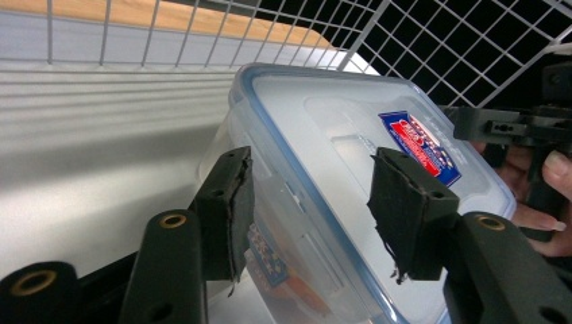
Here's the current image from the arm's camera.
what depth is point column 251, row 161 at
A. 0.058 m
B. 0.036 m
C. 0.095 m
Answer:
C
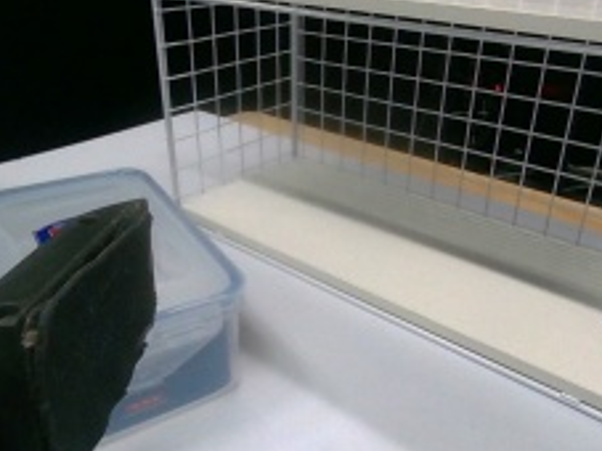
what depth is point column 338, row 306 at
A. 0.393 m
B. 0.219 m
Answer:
A
